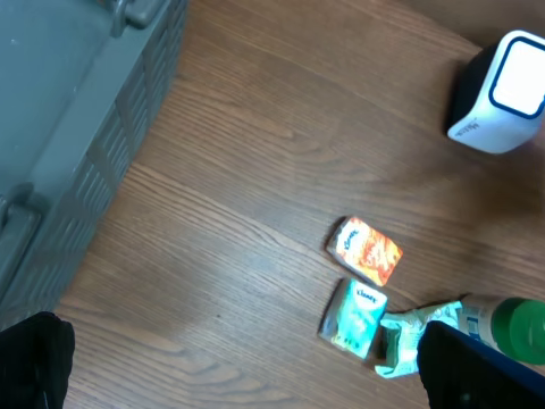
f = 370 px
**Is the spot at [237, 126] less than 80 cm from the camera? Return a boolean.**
true

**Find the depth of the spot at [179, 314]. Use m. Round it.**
approx. 0.40 m

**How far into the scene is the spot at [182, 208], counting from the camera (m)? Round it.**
approx. 0.42 m

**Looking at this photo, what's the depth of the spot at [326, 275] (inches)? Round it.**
approx. 18 in

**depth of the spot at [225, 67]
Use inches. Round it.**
approx. 18 in

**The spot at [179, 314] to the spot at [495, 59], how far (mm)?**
approx. 472 mm

